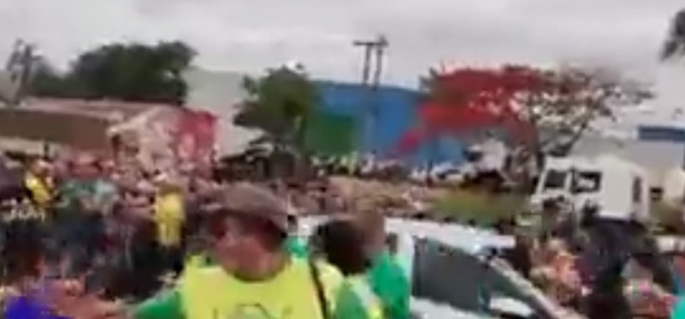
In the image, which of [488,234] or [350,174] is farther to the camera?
[350,174]

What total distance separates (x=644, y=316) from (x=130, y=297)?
6295 millimetres

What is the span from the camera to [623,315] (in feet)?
57.4

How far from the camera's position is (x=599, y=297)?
17.6 metres

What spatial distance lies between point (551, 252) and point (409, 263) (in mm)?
9073

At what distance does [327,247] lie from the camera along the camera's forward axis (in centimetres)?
822

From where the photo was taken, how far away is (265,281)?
5126 millimetres

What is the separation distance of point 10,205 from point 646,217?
66.9 feet

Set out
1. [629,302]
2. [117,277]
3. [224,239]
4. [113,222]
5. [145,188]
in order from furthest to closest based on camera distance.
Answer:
[145,188] → [113,222] → [629,302] → [117,277] → [224,239]

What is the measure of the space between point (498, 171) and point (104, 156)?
20.6 m

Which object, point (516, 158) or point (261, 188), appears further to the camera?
point (516, 158)

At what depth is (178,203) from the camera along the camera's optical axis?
20.4m

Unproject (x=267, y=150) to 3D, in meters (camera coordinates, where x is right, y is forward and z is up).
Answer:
(-2.47, 65.66, 0.30)

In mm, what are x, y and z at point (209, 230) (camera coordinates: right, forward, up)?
(-368, 5534, -196)

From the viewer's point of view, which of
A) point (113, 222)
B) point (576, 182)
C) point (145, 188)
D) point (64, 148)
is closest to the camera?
point (113, 222)

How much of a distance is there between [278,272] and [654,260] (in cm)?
1586

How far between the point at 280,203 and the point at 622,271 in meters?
15.6

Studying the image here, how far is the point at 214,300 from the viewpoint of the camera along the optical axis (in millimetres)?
5150

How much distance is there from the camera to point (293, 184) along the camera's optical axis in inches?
1375

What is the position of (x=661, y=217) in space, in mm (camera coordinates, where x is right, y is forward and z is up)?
(2575, 16255, -465)

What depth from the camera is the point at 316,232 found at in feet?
34.3

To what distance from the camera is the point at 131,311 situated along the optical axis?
531 centimetres
